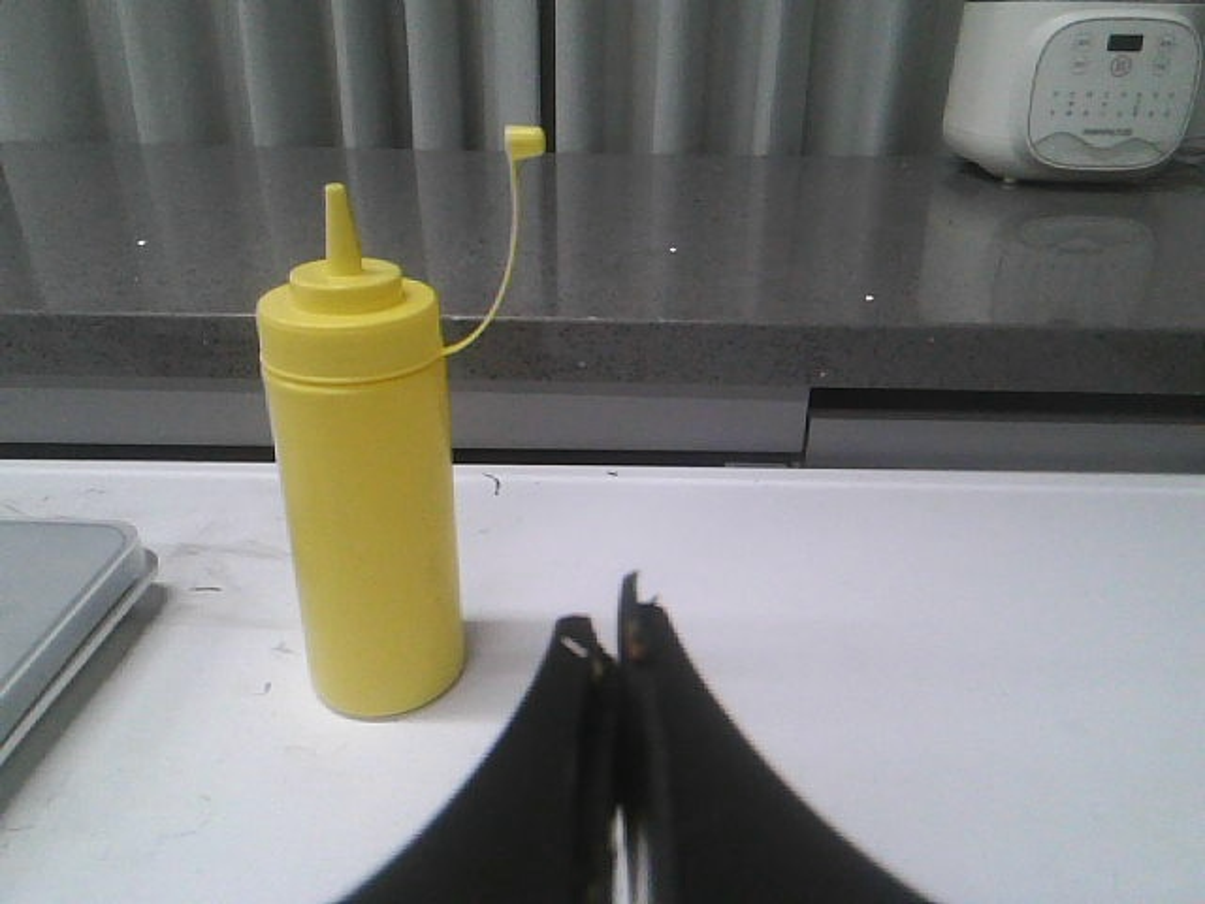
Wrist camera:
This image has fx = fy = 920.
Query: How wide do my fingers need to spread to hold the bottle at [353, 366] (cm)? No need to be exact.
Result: 6 centimetres
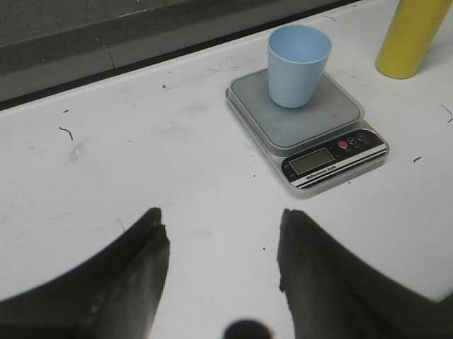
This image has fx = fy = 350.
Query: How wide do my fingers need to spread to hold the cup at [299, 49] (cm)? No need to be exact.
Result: 6 centimetres
